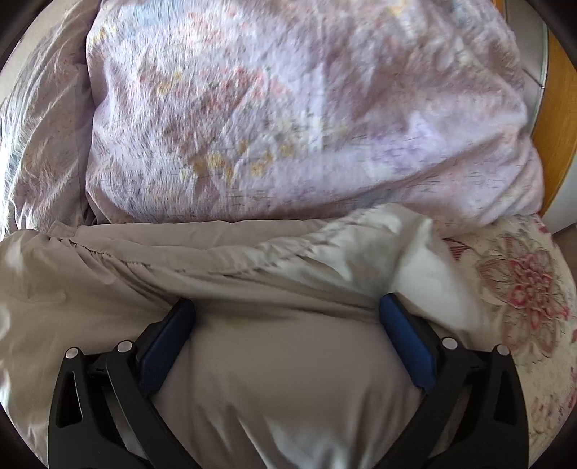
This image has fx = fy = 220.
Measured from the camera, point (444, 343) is sixty-two millimetres away.
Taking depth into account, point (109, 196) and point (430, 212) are two hundred seventy-one millimetres apart.
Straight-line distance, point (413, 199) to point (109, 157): two hundred forty-seven millimetres.
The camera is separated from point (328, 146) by one hundred twenty-six millimetres.
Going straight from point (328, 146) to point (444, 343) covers one hundred twenty millimetres.
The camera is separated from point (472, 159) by one hundred twenty millimetres.
